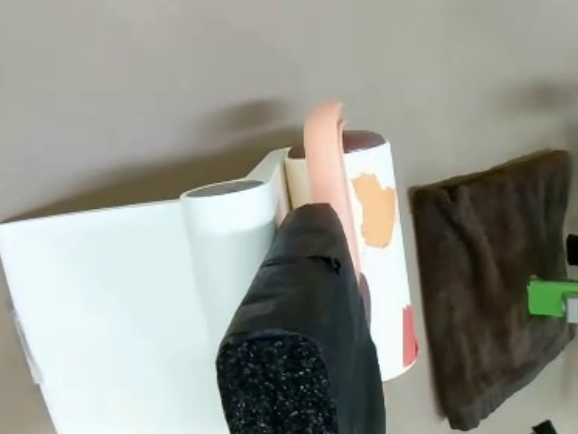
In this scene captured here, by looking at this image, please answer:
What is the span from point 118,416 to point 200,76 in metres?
0.142

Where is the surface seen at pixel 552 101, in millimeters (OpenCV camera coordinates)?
(194, -90, 382)

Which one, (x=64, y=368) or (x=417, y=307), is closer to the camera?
(x=64, y=368)

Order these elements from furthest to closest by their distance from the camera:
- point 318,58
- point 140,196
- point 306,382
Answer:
point 318,58 > point 140,196 > point 306,382

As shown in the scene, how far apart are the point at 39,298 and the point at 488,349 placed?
10.81 inches

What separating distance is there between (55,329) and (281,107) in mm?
139

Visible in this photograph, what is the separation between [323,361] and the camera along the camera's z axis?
9.2 centimetres

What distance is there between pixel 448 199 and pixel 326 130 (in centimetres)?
15.3

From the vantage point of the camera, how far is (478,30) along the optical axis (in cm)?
32.9

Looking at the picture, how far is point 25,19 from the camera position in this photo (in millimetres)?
193

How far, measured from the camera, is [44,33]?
198mm

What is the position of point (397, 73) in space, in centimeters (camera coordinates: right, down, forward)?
(5.8, -7.9, 29.6)

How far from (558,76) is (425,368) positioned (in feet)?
0.788

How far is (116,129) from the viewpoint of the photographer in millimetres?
219

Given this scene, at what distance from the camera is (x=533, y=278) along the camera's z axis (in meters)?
0.365

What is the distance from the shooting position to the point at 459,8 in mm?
318

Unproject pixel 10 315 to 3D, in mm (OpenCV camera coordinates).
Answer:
(-110, 36, 200)

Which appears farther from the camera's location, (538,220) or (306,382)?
(538,220)

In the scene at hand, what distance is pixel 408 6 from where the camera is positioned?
0.296m

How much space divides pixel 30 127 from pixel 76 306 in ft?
0.232

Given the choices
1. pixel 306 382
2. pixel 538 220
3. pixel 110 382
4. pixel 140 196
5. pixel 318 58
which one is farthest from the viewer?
pixel 538 220

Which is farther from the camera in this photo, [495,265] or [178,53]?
[495,265]

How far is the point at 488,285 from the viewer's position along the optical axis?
33.5 centimetres
